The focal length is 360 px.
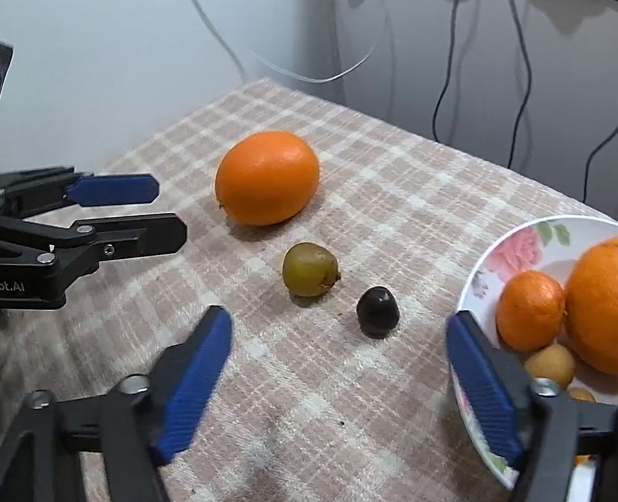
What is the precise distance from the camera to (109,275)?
0.252 m

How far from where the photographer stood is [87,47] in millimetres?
288

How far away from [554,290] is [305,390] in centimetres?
13.5

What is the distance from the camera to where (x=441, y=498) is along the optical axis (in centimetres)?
13.0

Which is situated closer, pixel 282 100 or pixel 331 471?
pixel 331 471

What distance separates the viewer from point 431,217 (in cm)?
24.7

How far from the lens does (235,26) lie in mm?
402

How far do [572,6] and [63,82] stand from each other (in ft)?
1.847

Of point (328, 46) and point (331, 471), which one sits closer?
point (331, 471)

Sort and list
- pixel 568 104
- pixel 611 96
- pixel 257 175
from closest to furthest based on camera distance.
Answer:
1. pixel 257 175
2. pixel 611 96
3. pixel 568 104

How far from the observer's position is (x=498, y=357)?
0.260 ft

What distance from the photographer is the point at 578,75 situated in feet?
0.949

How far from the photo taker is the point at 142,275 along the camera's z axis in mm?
248

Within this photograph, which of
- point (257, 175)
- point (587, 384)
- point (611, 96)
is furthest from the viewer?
point (611, 96)

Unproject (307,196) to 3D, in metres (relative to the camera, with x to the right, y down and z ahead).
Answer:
(-0.001, -0.038, 0.252)

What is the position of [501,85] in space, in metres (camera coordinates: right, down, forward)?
(0.248, -0.211, 0.381)

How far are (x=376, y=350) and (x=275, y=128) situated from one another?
0.846 ft

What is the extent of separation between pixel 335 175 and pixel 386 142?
61mm

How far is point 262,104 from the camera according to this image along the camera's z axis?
400mm

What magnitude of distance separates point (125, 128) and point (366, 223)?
316 mm

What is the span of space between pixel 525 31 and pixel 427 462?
1.440ft

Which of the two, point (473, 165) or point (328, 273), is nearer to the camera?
point (328, 273)

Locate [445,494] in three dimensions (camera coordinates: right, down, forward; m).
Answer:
(0.061, 0.117, 0.131)
